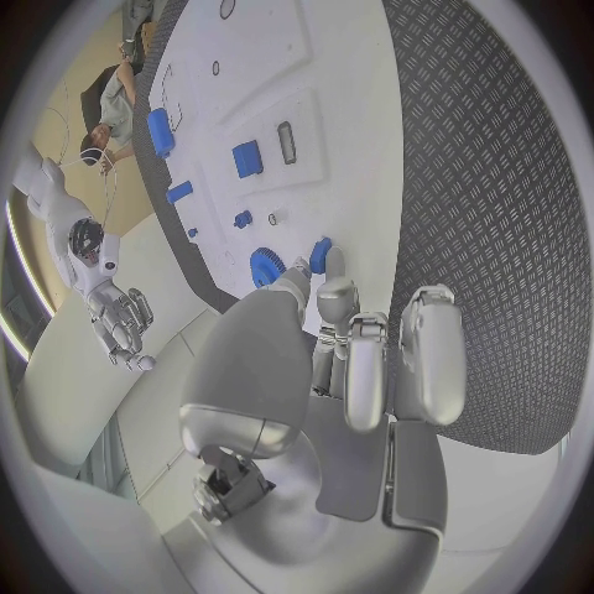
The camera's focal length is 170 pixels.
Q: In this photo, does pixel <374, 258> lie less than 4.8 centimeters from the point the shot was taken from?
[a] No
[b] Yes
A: a
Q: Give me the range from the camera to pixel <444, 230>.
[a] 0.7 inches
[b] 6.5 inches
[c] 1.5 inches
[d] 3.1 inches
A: d
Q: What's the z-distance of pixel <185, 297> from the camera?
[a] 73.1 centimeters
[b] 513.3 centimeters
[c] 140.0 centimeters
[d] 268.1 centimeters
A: c
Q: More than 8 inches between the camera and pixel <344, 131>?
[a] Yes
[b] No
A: b
